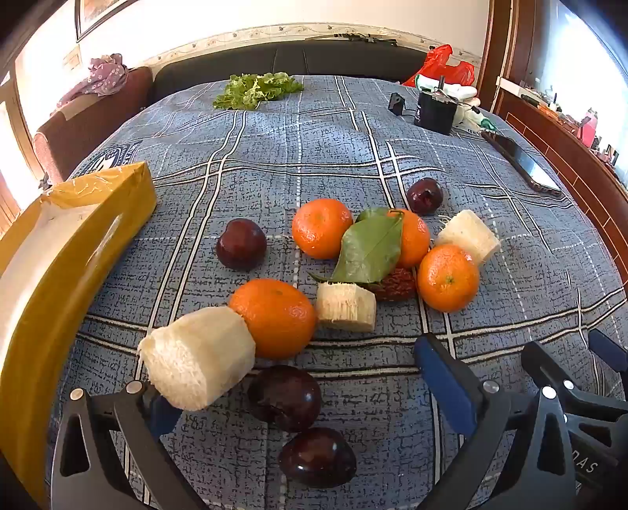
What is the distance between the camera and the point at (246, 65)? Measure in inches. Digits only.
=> 38.0
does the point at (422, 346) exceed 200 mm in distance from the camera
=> No.
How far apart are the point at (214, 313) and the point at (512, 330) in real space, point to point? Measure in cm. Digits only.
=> 16.3
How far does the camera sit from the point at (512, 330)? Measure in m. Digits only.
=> 0.108
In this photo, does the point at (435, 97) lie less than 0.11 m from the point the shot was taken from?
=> No.
